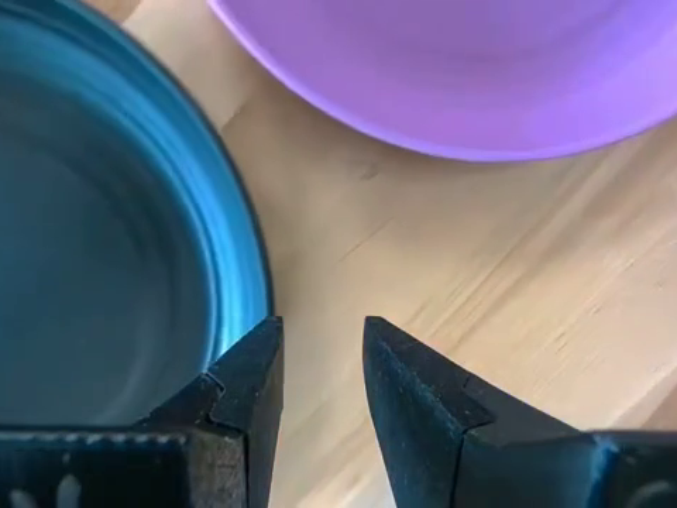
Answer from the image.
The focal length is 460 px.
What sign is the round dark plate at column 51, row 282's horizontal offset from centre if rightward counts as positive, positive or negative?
Negative

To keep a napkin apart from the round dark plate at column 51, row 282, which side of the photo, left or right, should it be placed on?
Right

